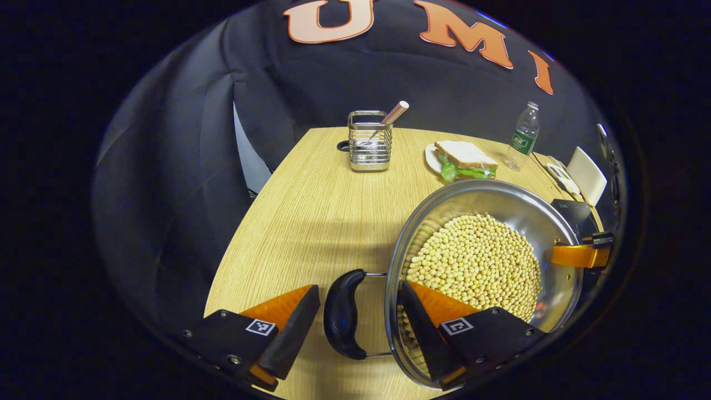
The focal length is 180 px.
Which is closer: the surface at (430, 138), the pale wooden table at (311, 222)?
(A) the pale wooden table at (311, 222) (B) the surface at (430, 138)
A
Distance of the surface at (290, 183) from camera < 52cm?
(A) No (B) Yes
B
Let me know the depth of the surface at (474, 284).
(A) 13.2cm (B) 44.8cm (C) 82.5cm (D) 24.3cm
A
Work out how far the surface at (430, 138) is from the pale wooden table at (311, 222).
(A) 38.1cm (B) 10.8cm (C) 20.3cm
A
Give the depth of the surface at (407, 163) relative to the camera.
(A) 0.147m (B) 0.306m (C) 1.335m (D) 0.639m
B
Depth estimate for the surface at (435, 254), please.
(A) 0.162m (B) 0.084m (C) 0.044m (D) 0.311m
A
